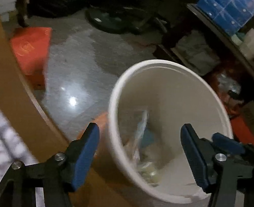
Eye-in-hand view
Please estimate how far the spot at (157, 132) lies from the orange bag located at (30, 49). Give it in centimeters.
62.3
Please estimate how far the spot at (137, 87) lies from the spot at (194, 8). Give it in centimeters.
67.7
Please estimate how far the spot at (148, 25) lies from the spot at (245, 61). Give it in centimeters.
77.9
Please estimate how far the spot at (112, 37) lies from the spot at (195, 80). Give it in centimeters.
78.0
